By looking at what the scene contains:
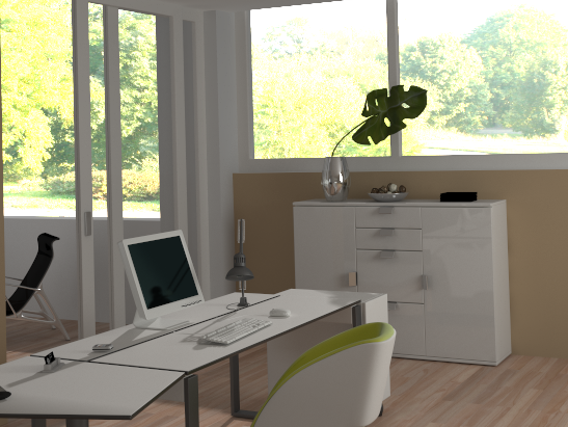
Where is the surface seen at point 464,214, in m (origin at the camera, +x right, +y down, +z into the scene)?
(1.23, 0.01, 6.22)

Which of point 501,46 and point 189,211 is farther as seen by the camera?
point 189,211

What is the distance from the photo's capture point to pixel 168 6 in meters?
6.85

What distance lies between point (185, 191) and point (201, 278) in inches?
30.0

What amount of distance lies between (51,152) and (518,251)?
33.1ft

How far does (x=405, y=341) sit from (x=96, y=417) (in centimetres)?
374

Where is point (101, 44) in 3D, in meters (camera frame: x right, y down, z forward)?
(-1.25, -1.16, 6.23)

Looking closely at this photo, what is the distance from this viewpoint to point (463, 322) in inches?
248

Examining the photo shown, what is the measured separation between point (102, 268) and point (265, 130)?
74.7 inches

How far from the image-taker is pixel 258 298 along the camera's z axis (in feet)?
16.8

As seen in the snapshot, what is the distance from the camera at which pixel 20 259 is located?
8756mm

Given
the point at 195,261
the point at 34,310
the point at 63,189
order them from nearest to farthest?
the point at 195,261
the point at 34,310
the point at 63,189

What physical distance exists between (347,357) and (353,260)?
3174 millimetres

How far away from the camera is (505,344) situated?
6.39m

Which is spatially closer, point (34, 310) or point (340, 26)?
point (340, 26)

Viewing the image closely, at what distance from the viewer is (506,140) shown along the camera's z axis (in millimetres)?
6515

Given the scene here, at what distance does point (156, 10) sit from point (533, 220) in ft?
10.3

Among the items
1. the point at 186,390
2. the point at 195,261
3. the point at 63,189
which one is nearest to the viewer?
the point at 186,390

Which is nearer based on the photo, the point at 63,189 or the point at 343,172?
the point at 343,172

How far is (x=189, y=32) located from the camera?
7211 mm

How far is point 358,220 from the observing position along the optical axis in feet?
21.7

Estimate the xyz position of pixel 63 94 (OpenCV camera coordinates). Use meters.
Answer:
(-3.55, -1.93, 14.83)

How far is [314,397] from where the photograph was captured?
3.54 metres
